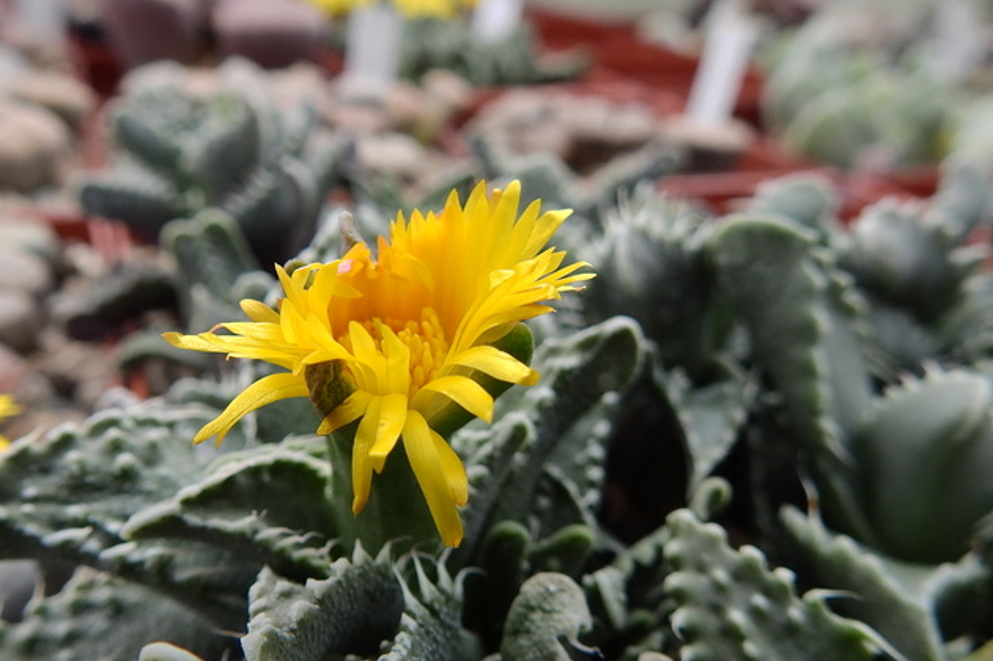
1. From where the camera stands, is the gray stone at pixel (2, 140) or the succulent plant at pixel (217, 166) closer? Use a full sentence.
Between the gray stone at pixel (2, 140) and the succulent plant at pixel (217, 166), the one more in the foreground is the succulent plant.
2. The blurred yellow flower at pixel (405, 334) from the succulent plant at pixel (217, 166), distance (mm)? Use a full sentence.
The direct distance between the blurred yellow flower at pixel (405, 334) and the succulent plant at pixel (217, 166) works out to 95 mm.
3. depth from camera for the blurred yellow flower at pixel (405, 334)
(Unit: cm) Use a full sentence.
The blurred yellow flower at pixel (405, 334) has a depth from the camera of 9 cm.
